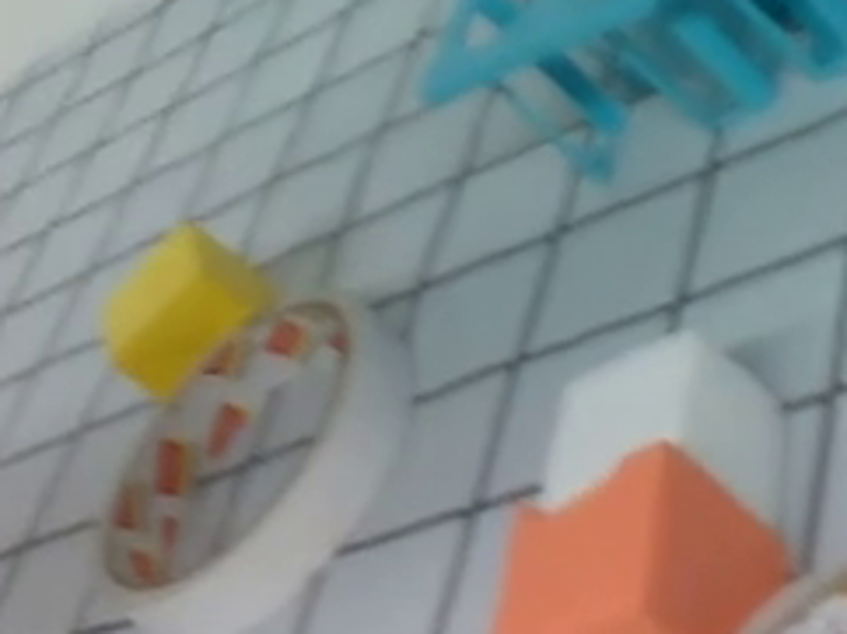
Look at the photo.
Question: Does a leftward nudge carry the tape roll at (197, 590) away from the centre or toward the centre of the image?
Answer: away from the centre

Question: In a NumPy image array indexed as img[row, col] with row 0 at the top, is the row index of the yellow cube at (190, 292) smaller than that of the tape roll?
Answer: yes

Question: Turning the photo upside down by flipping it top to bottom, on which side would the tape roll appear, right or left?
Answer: left

